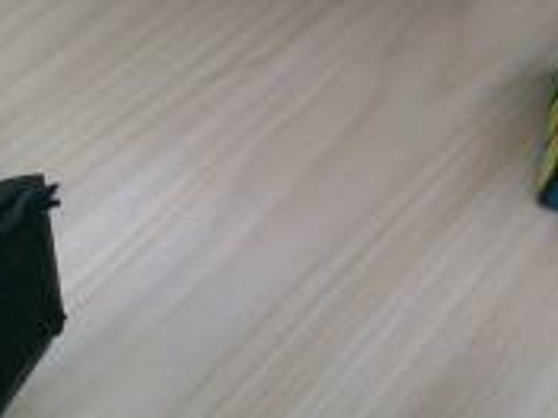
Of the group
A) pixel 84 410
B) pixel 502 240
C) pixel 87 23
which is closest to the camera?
pixel 84 410

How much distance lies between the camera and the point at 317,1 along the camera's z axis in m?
0.24

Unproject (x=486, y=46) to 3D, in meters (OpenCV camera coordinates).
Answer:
(0.072, -0.056, 0.231)

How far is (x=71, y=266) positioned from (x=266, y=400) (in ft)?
0.21

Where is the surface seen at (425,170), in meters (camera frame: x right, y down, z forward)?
(0.044, -0.012, 0.206)

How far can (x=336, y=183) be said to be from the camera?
0.20 meters

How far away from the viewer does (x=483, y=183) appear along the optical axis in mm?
204

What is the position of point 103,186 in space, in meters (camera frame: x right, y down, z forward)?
(-0.050, -0.007, 0.203)

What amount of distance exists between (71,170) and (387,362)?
0.10 meters

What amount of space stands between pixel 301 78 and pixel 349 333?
0.09 m

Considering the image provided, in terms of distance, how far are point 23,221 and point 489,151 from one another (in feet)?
0.52

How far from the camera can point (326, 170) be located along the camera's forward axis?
8.10 inches

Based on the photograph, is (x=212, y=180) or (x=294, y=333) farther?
(x=212, y=180)

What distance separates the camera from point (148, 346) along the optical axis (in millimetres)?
180

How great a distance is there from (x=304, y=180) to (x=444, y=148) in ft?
0.15

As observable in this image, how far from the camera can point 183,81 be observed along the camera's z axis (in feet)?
0.73

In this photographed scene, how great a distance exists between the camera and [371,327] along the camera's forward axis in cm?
18.2

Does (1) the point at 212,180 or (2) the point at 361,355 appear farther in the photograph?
(1) the point at 212,180

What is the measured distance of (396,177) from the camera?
0.672ft

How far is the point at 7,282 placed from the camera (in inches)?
3.21

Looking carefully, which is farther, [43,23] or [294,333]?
[43,23]

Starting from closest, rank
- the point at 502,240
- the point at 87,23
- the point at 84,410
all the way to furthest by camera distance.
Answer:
1. the point at 84,410
2. the point at 502,240
3. the point at 87,23

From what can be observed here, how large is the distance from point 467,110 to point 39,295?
0.534 feet
